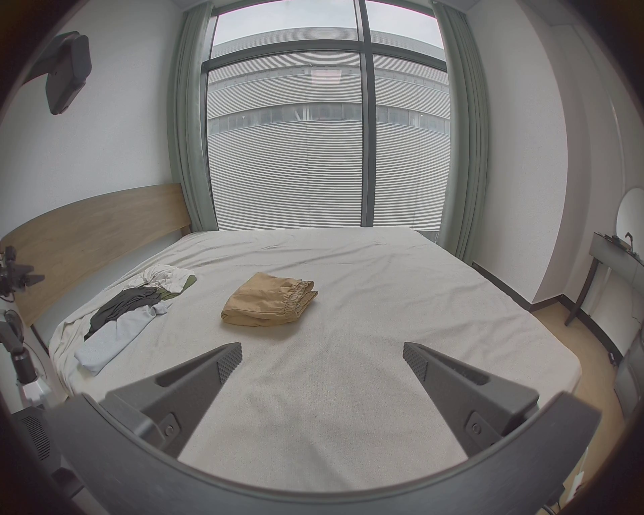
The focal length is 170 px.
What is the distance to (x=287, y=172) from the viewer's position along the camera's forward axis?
132.2cm

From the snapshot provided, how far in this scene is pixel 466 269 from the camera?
681mm

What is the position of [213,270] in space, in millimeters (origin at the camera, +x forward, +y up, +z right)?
(721, -54, -495)

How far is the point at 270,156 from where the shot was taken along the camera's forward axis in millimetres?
1262

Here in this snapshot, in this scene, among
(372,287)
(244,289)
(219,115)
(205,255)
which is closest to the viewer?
(244,289)

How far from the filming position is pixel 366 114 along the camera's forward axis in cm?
106.2

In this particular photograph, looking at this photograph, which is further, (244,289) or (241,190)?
(241,190)

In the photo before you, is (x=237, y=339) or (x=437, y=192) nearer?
(x=237, y=339)

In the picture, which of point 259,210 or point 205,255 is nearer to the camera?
point 205,255

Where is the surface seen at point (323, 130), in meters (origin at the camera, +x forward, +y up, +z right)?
(1.196, 1.034, 0.023)

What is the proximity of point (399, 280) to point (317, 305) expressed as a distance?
0.329 meters

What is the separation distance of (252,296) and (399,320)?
423mm

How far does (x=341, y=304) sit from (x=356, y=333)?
0.118 m

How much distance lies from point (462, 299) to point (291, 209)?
1333 millimetres

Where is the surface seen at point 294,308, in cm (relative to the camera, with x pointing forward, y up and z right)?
(41.5, -12.2, -6.4)

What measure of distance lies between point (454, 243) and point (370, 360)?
4.953ft

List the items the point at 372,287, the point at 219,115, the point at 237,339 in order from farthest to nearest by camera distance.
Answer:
the point at 219,115, the point at 372,287, the point at 237,339

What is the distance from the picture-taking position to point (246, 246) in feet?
3.255

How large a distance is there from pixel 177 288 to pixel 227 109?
148.1 cm

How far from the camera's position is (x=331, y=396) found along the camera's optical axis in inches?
10.55

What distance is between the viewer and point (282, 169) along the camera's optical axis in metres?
1.311

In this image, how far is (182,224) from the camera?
48.00 inches

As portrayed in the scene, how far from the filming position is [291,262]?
78.0 cm
